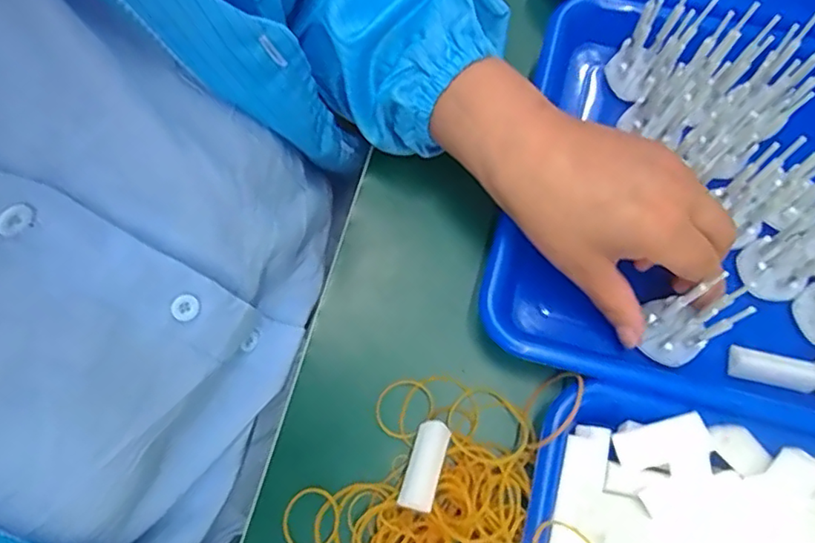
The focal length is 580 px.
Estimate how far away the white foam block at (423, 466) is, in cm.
31.4
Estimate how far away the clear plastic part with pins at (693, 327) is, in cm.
30.6
